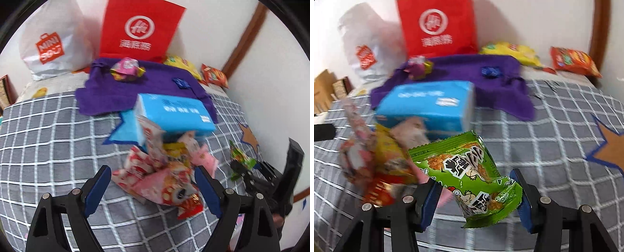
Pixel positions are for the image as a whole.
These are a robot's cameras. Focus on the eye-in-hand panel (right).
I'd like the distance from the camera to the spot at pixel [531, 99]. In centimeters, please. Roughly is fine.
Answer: The spot at pixel [531, 99] is at a depth of 27 cm.
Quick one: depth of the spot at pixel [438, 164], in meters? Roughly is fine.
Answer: The spot at pixel [438, 164] sits 0.09 m from the camera.
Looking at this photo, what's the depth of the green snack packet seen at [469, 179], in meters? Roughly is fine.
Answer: The z-distance from the camera to the green snack packet seen at [469, 179] is 0.09 m.
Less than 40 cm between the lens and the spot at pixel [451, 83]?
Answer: Yep
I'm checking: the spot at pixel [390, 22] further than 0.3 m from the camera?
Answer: Yep
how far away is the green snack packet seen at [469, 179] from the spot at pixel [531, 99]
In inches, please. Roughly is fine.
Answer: Measured in 3D, the distance from the spot at pixel [531, 99] to the green snack packet seen at [469, 179] is 9 in.
